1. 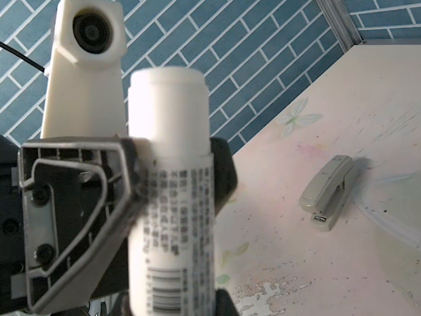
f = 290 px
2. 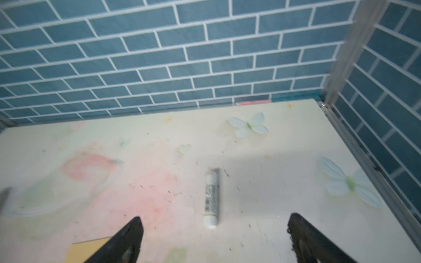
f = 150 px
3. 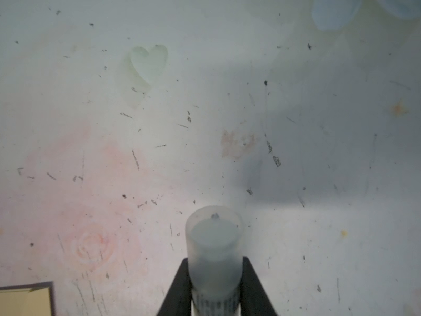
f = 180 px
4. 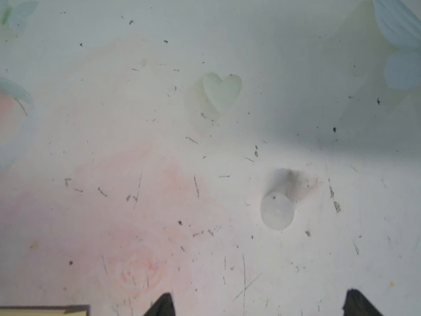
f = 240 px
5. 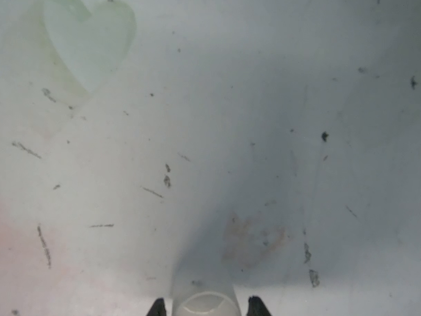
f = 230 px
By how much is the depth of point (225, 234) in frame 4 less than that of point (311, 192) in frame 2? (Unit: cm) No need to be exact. 9 centimeters.
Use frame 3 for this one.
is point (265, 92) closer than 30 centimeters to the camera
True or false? True.
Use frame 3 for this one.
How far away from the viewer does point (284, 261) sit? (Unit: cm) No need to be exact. 14 centimeters.
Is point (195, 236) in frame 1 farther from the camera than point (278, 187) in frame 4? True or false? False.
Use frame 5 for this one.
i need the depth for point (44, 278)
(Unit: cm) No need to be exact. 9 centimeters.
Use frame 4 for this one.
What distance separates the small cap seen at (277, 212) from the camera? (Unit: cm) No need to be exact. 19 centimeters.
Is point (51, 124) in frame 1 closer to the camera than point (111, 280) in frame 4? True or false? True.
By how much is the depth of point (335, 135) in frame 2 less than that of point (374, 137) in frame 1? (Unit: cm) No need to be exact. 13 centimeters.
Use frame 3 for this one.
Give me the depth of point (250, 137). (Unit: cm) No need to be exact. 15 centimeters.
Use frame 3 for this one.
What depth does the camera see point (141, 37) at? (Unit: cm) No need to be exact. 16 centimeters.
